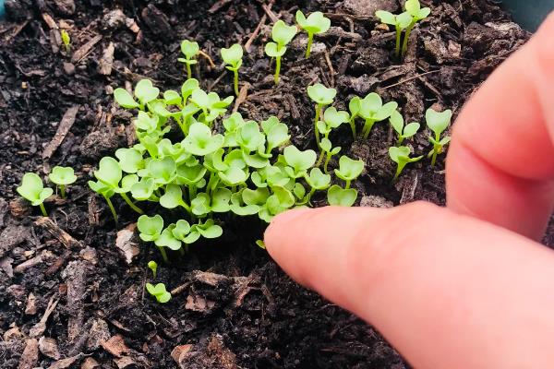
Measured from the camera, the twig in soil at (409, 79) is 28.2 cm away.
From the camera's viewpoint, the closer of the green seedling sprout at (280, 43) and the point at (471, 258) is the point at (471, 258).
Taking depth into account, the twig in soil at (409, 79) and the green seedling sprout at (280, 43) are 4.0 cm apart.
The camera is separated from the point at (367, 196) by 26.3 cm.
The distance between the lens and the pair of round leaves at (139, 94) is 27.4 cm.
From the lens, the point at (453, 261) is about 17.8 cm away.
In this image, the depth of the point at (361, 224) is roughly 19.6 cm.
